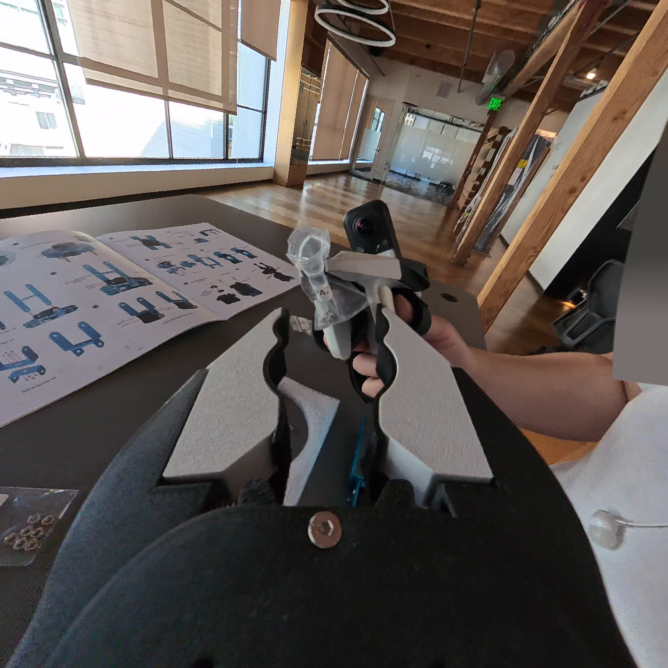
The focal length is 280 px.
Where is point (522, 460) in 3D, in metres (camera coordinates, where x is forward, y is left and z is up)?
(0.065, -0.044, -0.029)

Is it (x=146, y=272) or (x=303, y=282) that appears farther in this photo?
(x=146, y=272)

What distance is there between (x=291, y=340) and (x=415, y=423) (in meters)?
0.293

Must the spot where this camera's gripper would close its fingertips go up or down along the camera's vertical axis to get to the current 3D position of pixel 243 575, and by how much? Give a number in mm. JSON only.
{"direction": "down", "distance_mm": 53}

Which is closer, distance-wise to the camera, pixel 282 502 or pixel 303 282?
pixel 303 282

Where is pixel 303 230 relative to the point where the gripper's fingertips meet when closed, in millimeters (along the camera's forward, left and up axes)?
(-25, 13, 33)

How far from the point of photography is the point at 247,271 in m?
0.473

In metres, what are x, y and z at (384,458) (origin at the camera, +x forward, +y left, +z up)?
(0.072, -0.013, -0.032)

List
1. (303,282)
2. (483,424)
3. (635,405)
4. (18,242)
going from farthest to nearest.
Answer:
1. (18,242)
2. (635,405)
3. (303,282)
4. (483,424)

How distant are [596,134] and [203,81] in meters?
4.591

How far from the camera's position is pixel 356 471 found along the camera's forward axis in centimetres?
21.8

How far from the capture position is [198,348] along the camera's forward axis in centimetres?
30.8

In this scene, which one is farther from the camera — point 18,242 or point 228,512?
point 18,242

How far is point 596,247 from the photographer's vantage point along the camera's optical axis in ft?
12.697

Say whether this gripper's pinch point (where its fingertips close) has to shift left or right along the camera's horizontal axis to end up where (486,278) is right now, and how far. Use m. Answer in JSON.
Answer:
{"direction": "right", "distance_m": 2.344}

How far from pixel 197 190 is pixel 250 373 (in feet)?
17.147

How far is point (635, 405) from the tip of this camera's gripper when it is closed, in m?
0.265

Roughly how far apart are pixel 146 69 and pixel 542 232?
4452 mm

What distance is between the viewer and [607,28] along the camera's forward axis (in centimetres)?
362.1

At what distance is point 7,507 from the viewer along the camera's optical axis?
168 mm

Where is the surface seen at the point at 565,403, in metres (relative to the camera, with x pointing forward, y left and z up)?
(0.277, -0.229, -0.069)

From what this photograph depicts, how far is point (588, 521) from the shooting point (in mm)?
187

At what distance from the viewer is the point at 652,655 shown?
5.45 inches

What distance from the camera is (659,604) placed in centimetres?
14.4

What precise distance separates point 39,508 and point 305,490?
166 millimetres

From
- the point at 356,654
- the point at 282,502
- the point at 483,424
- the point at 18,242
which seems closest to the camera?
the point at 356,654

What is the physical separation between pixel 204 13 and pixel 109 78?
1.592 metres
